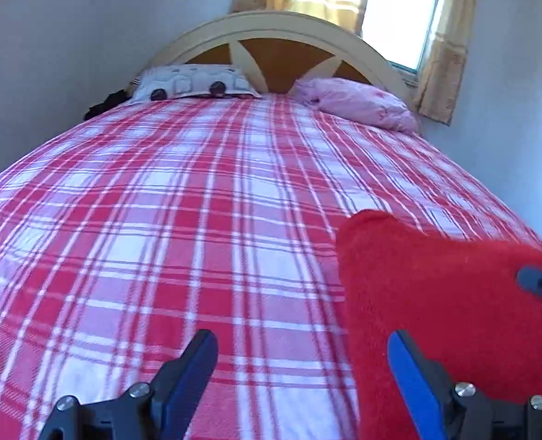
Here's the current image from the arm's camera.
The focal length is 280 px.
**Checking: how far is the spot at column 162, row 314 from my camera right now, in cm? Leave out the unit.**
20.9

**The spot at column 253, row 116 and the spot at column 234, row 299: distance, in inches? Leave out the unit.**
32.0

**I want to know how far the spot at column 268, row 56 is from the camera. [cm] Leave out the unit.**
148.6

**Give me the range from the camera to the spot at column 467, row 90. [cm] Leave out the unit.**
146.2

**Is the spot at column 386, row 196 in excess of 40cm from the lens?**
Yes.

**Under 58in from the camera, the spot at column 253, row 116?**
Yes.

